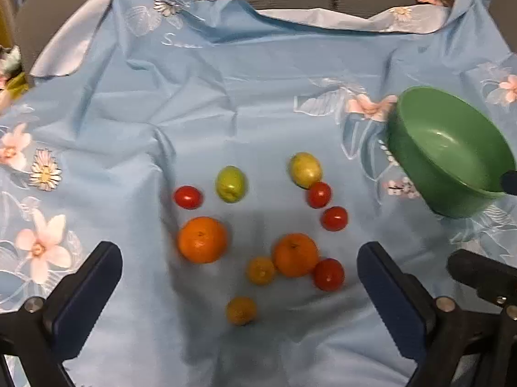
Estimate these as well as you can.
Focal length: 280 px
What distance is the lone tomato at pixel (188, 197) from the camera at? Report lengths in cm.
approximately 29cm
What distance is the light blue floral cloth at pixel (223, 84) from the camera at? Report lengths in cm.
approximately 44cm
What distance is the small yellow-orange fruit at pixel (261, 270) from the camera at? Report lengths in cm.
approximately 24cm
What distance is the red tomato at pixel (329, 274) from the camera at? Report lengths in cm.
approximately 23cm
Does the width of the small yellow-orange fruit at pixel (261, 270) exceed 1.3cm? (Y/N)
Y
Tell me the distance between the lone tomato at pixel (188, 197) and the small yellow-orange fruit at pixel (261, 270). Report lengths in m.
approximately 0.11m
